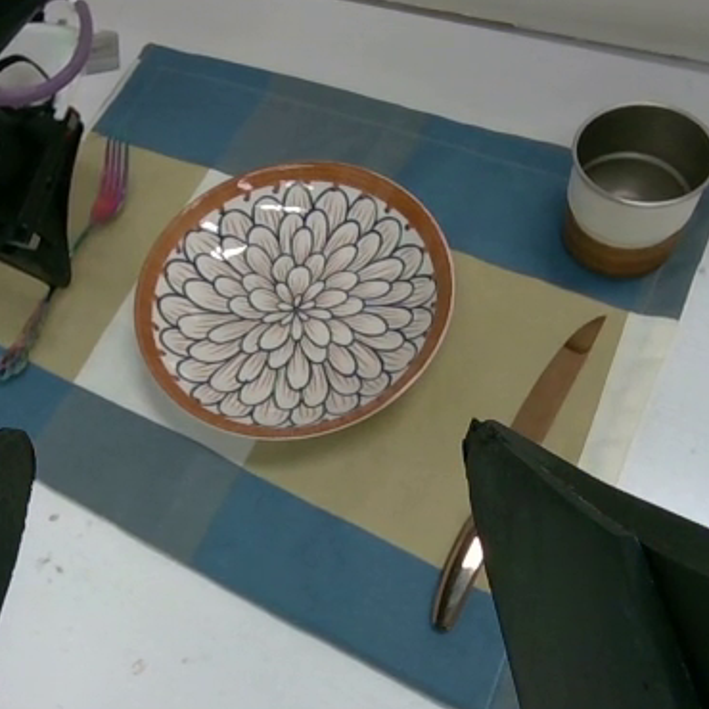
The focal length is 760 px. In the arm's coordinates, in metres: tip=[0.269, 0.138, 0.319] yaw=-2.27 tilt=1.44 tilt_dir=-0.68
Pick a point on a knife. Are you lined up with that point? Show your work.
Knife: pixel (541, 407)
Going straight down, the gripper lands at: (365, 677)
Offset right in the picture: about 0.114 m
Offset up in the picture: about 0.141 m
Picture right, in the arm's axes = (cos(yaw), sin(yaw)) = (cos(-2.27), sin(-2.27)) = (-0.644, -0.765)
Picture up, in the arm's axes = (-sin(yaw), cos(yaw)) = (0.765, -0.644)
Move = offset right * picture right + offset up * picture up = 0.114 * (-0.644, -0.765) + 0.141 * (0.765, -0.644) = (0.034, -0.178) m
Target = tip + move = (0.269, 0.138) + (0.034, -0.178) = (0.303, -0.040) m
Distance to move = sqrt(0.034^2 + (-0.178)^2) = 0.181 m
Lined up (within 0.02 m)? 0.181 >= 0.02, so no
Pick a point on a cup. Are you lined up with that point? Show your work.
Cup: pixel (646, 158)
Going straight down, the gripper lands at: (365, 677)
Offset right in the picture: about 0.198 m
Offset up in the picture: about 0.279 m
Picture right, in the arm's axes = (cos(yaw), sin(yaw)) = (cos(-2.27), sin(-2.27)) = (-0.644, -0.765)
Picture up, in the arm's axes = (-sin(yaw), cos(yaw)) = (0.765, -0.644)
Move = offset right * picture right + offset up * picture up = 0.198 * (-0.644, -0.765) + 0.279 * (0.765, -0.644) = (0.086, -0.331) m
Target = tip + move = (0.269, 0.138) + (0.086, -0.331) = (0.355, -0.193) m
Distance to move = sqrt(0.086^2 + (-0.331)^2) = 0.342 m
Lined up (within 0.02 m)? 0.342 >= 0.02, so no
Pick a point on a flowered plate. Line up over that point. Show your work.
Flowered plate: pixel (294, 305)
Going straight down, the gripper lands at: (365, 677)
Offset right in the picture: about -0.029 m
Offset up in the picture: about 0.228 m
Picture right, in the arm's axes = (cos(yaw), sin(yaw)) = (cos(-2.27), sin(-2.27)) = (-0.644, -0.765)
Picture up, in the arm's axes = (-sin(yaw), cos(yaw)) = (0.765, -0.644)
Move = offset right * picture right + offset up * picture up = -0.029 * (-0.644, -0.765) + 0.228 * (0.765, -0.644) = (0.193, -0.125) m
Target = tip + move = (0.269, 0.138) + (0.193, -0.125) = (0.462, 0.013) m
Distance to move = sqrt(0.193^2 + (-0.125)^2) = 0.230 m
Lined up before moving (within 0.02 m)? 0.230 >= 0.02, so no
